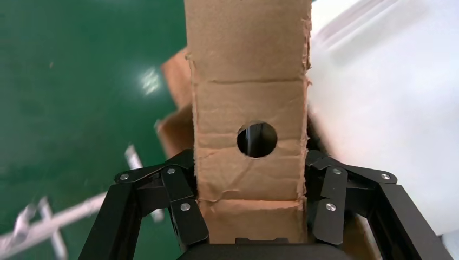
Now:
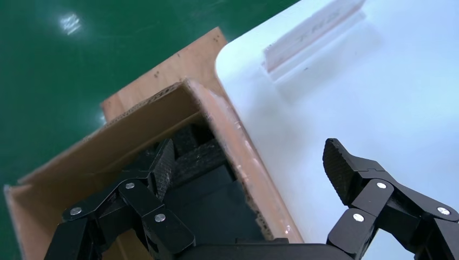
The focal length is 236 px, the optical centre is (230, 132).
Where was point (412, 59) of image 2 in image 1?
out of view
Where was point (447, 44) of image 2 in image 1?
out of view
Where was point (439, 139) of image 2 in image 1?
out of view
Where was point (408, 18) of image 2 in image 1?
out of view
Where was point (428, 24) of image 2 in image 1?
out of view
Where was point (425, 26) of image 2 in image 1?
out of view
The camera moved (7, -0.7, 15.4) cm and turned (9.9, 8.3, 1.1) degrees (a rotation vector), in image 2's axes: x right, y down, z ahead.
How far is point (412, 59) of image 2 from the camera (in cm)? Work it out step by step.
Same point in image 1: out of view, so can't triangulate
Estimated depth ≈ 34.8 cm
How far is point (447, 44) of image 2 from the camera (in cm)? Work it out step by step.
Same point in image 1: out of view, so can't triangulate
Estimated depth ≈ 34.1 cm
